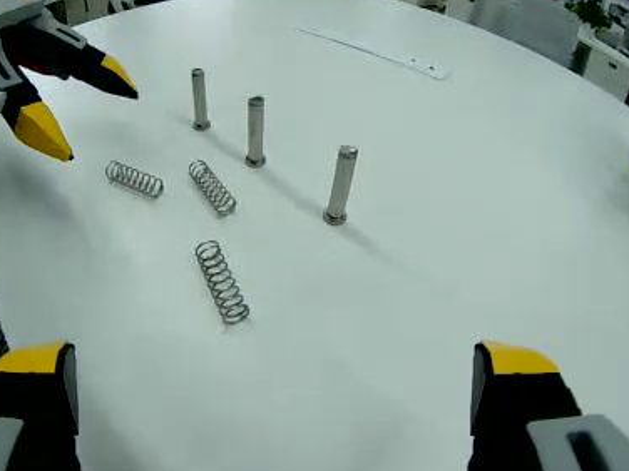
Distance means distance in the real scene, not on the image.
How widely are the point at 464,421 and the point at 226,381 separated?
0.129 m

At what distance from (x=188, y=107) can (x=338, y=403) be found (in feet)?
1.037

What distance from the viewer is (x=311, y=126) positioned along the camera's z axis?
0.334m

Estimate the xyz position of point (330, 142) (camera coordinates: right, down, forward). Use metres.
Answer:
(0.015, -0.085, 0.318)

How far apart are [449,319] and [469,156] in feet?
0.648

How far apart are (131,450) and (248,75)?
1.352 ft

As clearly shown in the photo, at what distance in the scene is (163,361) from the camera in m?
0.166

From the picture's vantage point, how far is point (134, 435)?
13.6 centimetres

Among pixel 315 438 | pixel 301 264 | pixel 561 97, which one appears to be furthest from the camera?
pixel 561 97

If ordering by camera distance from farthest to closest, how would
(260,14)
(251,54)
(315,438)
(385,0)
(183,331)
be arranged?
(385,0) > (260,14) > (251,54) > (183,331) > (315,438)

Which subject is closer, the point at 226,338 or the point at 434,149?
the point at 226,338

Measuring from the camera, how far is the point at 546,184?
1.040 feet

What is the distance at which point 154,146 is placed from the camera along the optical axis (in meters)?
0.288

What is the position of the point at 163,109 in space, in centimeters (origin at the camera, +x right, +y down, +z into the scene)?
(-16.1, -13.3, 33.2)

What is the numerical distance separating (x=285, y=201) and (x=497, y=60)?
2.104 ft

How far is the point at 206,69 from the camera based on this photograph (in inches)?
16.16

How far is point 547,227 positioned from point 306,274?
0.226 meters

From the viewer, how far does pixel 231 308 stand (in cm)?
18.6

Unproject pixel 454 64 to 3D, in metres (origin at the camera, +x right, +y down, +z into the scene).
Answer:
(0.257, -0.292, 0.536)

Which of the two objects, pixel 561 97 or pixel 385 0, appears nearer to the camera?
pixel 561 97

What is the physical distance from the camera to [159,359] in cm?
16.6

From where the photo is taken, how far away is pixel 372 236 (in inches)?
9.66

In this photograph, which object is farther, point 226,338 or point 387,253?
point 387,253
